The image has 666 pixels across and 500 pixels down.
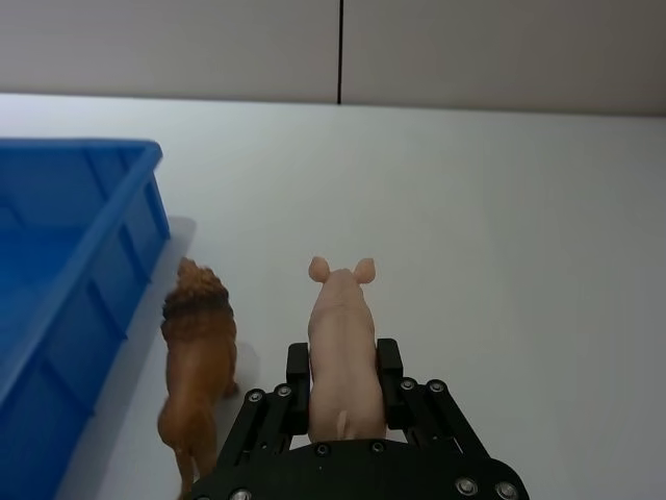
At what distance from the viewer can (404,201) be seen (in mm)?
357

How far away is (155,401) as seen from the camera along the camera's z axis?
21.8cm

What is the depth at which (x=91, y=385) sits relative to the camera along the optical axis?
209 mm

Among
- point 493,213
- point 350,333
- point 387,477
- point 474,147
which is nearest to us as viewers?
point 387,477

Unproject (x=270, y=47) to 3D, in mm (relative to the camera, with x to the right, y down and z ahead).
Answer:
(-71, -236, 473)

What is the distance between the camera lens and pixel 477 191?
1.214ft

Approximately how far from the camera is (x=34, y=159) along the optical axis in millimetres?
281

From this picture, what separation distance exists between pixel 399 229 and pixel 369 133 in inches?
6.45

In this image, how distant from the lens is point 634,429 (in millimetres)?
211

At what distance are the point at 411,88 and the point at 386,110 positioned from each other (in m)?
0.043

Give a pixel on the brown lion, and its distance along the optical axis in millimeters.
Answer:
(198, 344), 182 millimeters

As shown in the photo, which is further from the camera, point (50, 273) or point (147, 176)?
point (50, 273)

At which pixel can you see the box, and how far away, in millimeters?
(62, 302), 177 millimeters

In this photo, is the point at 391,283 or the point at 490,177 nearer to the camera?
the point at 391,283

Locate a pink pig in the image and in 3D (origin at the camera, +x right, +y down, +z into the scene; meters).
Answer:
[342, 302], at (0.005, 0.022, 0.173)

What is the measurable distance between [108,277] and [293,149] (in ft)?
0.807

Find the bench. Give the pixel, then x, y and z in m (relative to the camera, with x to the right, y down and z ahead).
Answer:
[500,207], at (0.145, -0.037, 0.352)

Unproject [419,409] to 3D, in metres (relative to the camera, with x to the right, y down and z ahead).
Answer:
(0.029, 0.053, 0.135)

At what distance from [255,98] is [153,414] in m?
0.410

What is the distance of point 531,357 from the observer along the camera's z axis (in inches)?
9.52

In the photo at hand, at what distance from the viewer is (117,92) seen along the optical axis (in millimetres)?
516
